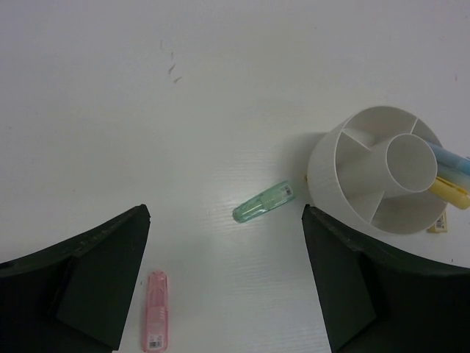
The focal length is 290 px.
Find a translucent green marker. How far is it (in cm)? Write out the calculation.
Pixel: (273, 198)
Opposite edges: (234, 217), (292, 188)
Span in the image = sqrt((292 - 234)**2 + (217 - 188)**2) = 65 px
True span ~ 8.5 cm
Distance from the camera = focal length * true span / span in the image = 290 * 8.5 / 65 = 37.9 cm
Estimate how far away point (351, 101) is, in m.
0.43
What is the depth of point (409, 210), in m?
0.33
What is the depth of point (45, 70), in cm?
35.4
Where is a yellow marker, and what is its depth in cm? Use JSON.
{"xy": [452, 194], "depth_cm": 29.9}
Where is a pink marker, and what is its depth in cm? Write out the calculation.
Pixel: (156, 334)
Opposite edges: (145, 312), (167, 312)
Span in the image = 167 - 145 = 22 px
True span ~ 2.4 cm
Distance from the camera = focal length * true span / span in the image = 290 * 2.4 / 22 = 31.6 cm
